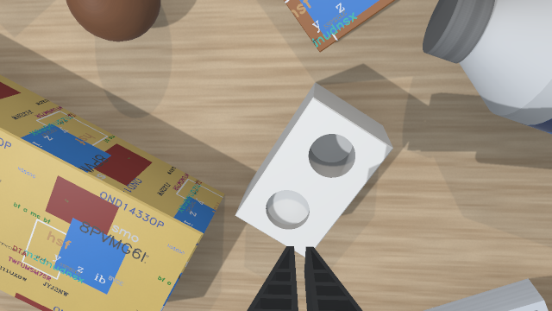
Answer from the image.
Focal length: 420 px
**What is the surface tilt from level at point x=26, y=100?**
90 deg.

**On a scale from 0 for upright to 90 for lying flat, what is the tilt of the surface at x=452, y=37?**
64 deg.

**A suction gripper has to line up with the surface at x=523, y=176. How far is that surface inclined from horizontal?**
0 deg.

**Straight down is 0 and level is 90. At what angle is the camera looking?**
21 deg.

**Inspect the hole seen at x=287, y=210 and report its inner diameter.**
0.8 inches.

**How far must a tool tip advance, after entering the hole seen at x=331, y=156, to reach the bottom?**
0.7 inches.

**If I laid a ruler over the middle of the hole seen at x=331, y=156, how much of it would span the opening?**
0.8 inches.

